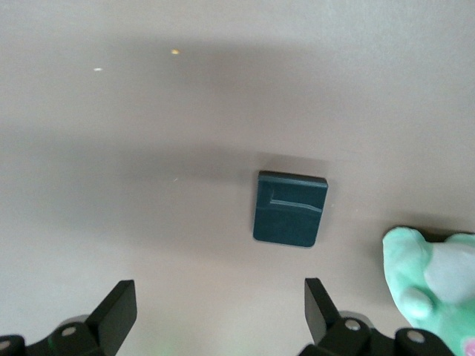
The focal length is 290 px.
> teleop check: sideways distance from claw to the green plush toy, in m?
Right 0.175 m.
> how far till the fingertips are even with the green plush toy
Answer in m.
0.076 m.
